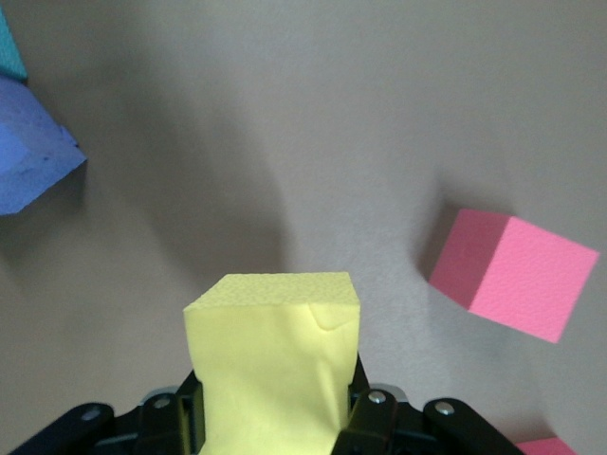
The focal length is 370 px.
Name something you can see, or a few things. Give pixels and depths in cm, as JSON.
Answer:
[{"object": "yellow cube", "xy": [273, 365], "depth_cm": 12.5}]

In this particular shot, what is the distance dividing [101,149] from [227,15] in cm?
12.0

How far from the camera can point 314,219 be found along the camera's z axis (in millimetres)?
254

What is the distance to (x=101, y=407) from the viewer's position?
0.355 ft

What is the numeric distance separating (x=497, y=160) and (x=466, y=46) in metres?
0.081

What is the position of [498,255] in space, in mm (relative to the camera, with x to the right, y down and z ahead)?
(108, 15, 204)

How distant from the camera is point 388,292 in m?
0.264

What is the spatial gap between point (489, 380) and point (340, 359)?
212mm

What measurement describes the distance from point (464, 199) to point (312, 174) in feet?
0.359

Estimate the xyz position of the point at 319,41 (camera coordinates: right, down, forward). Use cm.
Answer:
(0.9, -12.4, 24.1)

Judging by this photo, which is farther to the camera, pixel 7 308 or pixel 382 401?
pixel 7 308

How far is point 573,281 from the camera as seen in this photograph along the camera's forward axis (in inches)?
8.22

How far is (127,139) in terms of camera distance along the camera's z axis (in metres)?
0.241

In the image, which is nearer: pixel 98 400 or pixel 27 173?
pixel 27 173

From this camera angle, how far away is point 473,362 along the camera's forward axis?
27.5cm

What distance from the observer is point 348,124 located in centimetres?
24.9

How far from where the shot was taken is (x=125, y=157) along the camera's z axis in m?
0.242

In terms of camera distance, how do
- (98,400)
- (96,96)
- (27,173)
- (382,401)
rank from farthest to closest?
(98,400) → (96,96) → (27,173) → (382,401)
